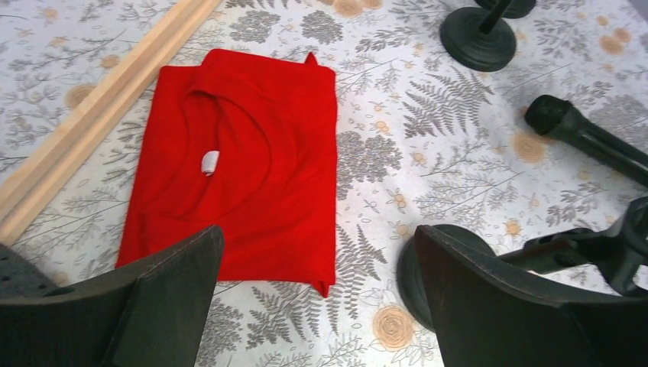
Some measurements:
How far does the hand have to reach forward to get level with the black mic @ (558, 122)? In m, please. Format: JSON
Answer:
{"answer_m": 0.230}
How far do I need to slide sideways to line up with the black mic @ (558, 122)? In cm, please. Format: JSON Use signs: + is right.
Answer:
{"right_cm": 28.3}
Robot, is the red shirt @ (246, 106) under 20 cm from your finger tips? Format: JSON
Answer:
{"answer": false}
